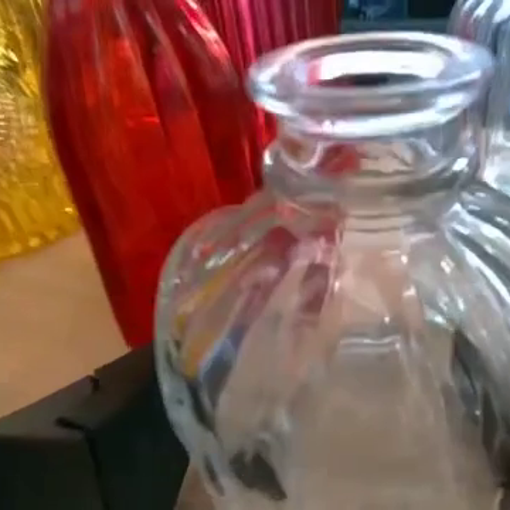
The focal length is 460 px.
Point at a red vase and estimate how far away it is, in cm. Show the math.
Position in the image: (148, 105)
Edges: (69, 182), (249, 118)
Span in pixels = sqrt((249 - 69)^2 + (182 - 118)^2) = 191 px
True span: about 4.5 cm
Depth = focal length * true span / span in pixels = 460 * 4.5 / 191 = 10.8 cm
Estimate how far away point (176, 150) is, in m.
0.109
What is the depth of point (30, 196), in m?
0.165
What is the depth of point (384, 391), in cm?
6.1
